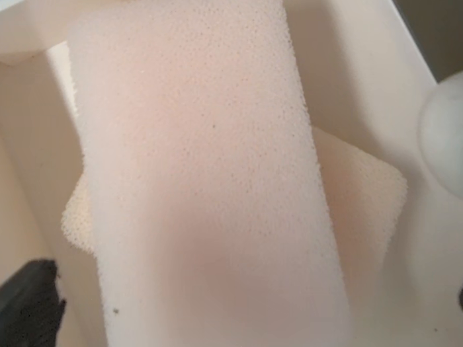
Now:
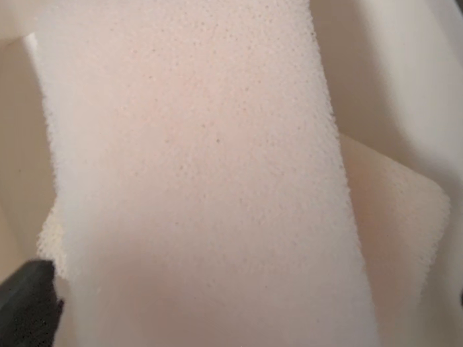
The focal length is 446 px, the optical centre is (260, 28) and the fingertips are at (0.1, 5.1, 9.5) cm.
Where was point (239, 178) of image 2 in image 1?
[231, 156]
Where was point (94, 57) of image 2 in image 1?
[114, 61]
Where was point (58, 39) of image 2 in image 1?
[86, 47]
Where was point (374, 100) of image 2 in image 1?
[346, 101]
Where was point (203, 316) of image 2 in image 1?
[203, 266]
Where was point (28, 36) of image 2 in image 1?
[52, 48]
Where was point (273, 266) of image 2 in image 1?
[259, 226]
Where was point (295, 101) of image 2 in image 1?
[276, 95]
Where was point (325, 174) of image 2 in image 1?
[299, 153]
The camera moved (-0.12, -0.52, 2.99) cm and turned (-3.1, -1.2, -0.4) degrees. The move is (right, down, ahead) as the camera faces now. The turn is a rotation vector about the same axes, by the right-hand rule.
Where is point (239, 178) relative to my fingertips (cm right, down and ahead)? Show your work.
Same point in image 1: (231, 156)
Lens distortion: small
Corrected for the turn = (231, 156) rotated by (3.1, 1.2, 0.4) degrees = (240, 130)
Parallax in y = 130 - 178 = -48 px
Pixels from centre = 130 - 28 = 102 px
Depth = (focal length * move down - pixels from centre * move ahead) / parallax = (446 * (-0.52) - 102 * 2.99) / (-48) = (-231.92 - 304.98) / (-48) = -536.9 / (-48) = 11.2 cm
Right of the camera ≈ -0.5 cm
Down from the camera ≈ 3.5 cm
From the fingertips = (right, down, depth) - fingertips = (-0.5, 3.5, 11.2) - (0.1, 5.1, 9.5) = (-0.6, -1.6, 1.7) cm
Between the fingers? no
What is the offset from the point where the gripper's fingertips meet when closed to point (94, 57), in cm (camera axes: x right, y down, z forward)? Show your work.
Same point in image 1: (114, 61)
Lens distortion: small
Corrected for the turn = (114, 61) rotated by (3.1, 1.2, 0.4) degrees = (124, 36)
Parallax in x = 124 - 94 = 30 px
Pixels from centre = 124 - 260 = -136 px
Depth = (focal length * move right - pixels from centre * move ahead) / parallax = (446 * (-0.12) - (-136) * 2.99) / 30 = (-53.52 - (-406.64)) / 30 = 353.12 / 30 = 11.8 cm
Right of the camera = (x - centre x) * depth / focal length = (94 - 260) * 11.8 / 446 = -4.4 cm
Down from the camera = (y - centre y) * depth / focal length = (57 - 28) * 11.8 / 446 = 0.8 cm
From the fingertips = (right, down, depth) - fingertips = (-4.4, 0.8, 11.8) - (0.1, 5.1, 9.5) = (-4.5, -4.3, 2.3) cm
Between the fingers? no
